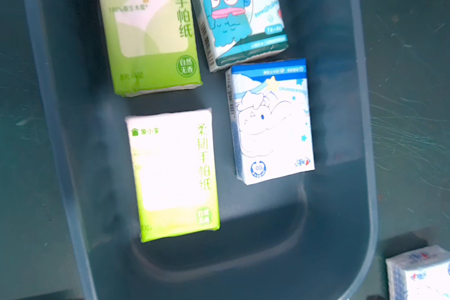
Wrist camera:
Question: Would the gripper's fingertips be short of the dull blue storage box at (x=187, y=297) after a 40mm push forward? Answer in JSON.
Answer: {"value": true}

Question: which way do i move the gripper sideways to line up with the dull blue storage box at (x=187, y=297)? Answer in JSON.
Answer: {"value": "left"}

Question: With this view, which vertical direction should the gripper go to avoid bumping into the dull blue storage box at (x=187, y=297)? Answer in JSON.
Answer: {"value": "up"}

